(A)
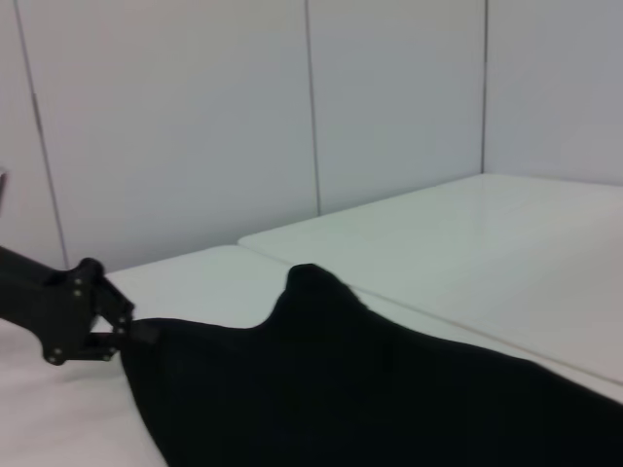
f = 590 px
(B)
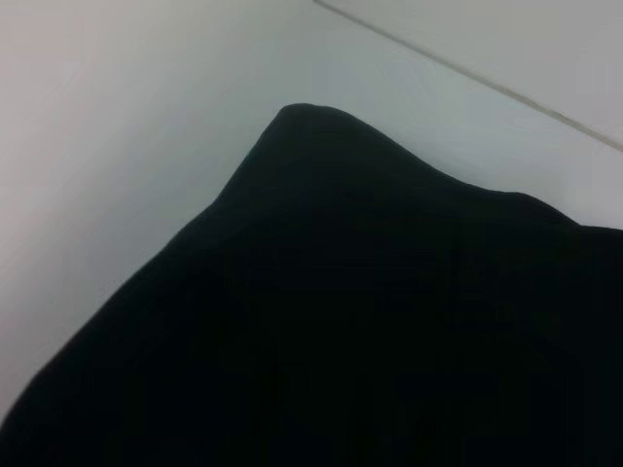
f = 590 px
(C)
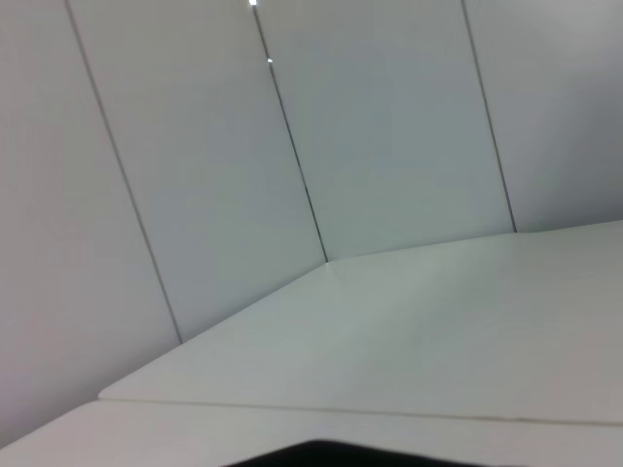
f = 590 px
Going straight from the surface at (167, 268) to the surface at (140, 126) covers 22.3 cm.
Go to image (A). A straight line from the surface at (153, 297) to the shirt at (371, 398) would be 31.9 cm long.
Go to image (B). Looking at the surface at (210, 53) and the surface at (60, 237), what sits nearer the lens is the surface at (60, 237).
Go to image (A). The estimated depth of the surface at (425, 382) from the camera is 42.4 cm.
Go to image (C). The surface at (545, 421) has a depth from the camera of 40.7 cm.
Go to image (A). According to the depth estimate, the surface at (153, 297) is 64.0 cm from the camera.
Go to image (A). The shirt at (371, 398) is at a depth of 40.8 cm.
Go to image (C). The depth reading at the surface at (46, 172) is 80.0 cm.
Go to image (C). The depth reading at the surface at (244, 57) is 109.2 cm.
